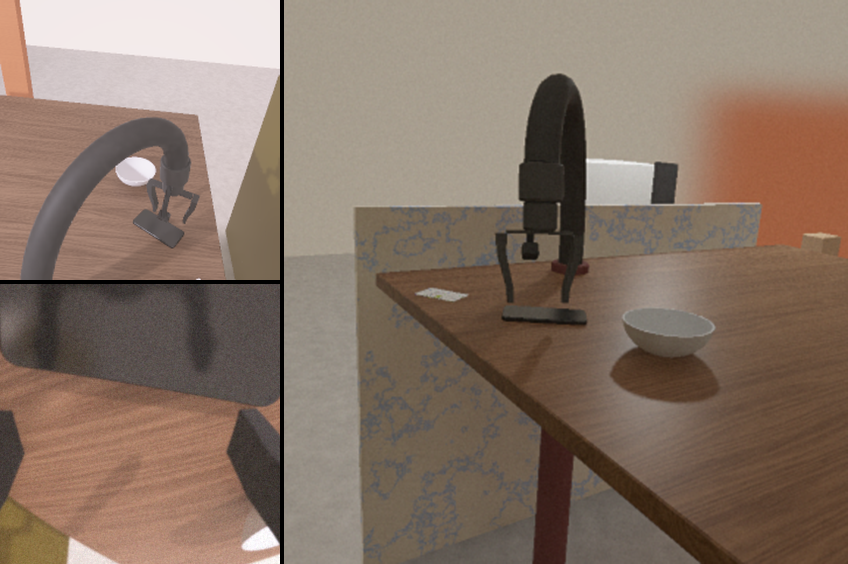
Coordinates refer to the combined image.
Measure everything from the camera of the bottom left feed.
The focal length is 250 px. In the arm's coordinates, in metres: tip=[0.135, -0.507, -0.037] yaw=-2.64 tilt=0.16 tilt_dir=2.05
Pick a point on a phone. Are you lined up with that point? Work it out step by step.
Phone: at (148, 305)
Where the gripper would land: (125, 377)
Gap right in the image ~ 0.008 m
Gap up in the image ~ 0.039 m
Image right, in the arm's axes = (cos(yaw), sin(yaw)) = (cos(-2.64), sin(-2.64)) = (-0.877, -0.481)
Image up, in the arm's axes = (-sin(yaw), cos(yaw)) = (0.481, -0.877)
Move = gap right * image right + gap up * image up = 0.008 * (-0.877, -0.481) + 0.039 * (0.481, -0.877) = (0.012, -0.038) m
Goal = tip + move = (0.135, -0.507) + (0.012, -0.038) = (0.147, -0.545) m
Length of the move = sqrt(0.012**2 + (-0.038)**2) = 0.040 m
Lined up (within 0.02 m)? 0.040 >= 0.02, so no
